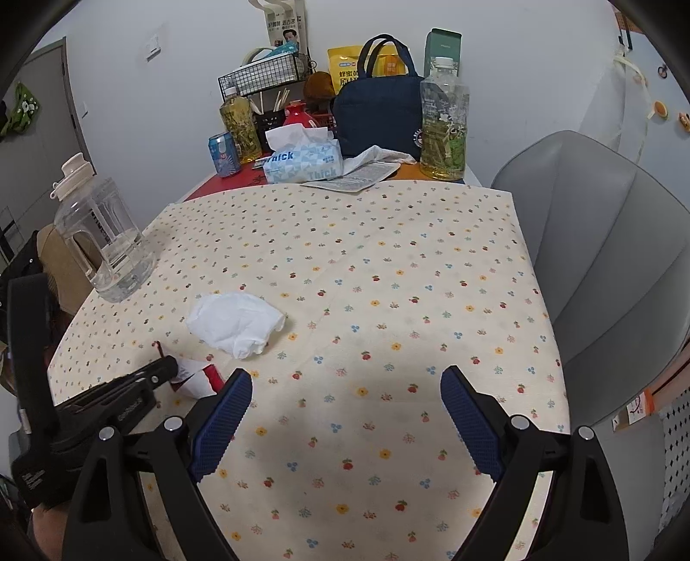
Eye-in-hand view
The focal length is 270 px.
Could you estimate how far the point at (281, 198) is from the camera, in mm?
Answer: 412 millimeters from the camera.
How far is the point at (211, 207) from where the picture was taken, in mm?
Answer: 445 millimeters from the camera.
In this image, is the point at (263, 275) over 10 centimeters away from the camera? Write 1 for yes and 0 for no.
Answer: 1
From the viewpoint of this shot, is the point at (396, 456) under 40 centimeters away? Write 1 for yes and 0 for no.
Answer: 1
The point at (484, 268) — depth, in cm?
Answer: About 25.9 centimeters.
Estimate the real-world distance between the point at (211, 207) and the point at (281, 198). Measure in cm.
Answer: About 15.4 centimeters, straight-line.
